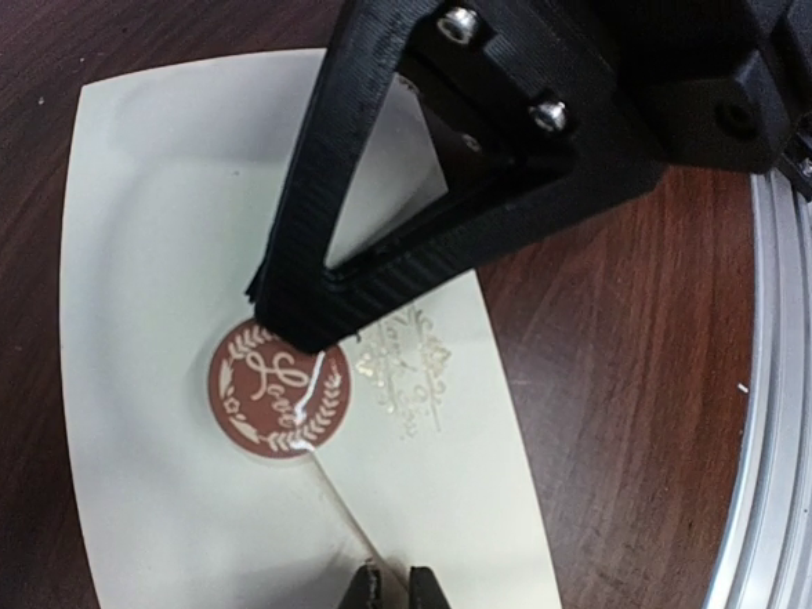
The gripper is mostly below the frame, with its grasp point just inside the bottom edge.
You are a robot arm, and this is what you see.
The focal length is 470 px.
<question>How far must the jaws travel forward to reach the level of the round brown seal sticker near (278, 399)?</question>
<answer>2.3 centimeters</answer>
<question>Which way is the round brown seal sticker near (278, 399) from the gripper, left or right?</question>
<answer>Left</answer>
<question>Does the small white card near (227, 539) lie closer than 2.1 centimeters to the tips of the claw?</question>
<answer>Nope</answer>
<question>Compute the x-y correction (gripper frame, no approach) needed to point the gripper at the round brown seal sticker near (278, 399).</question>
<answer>2.6 centimeters to the left, 3.5 centimeters up</answer>
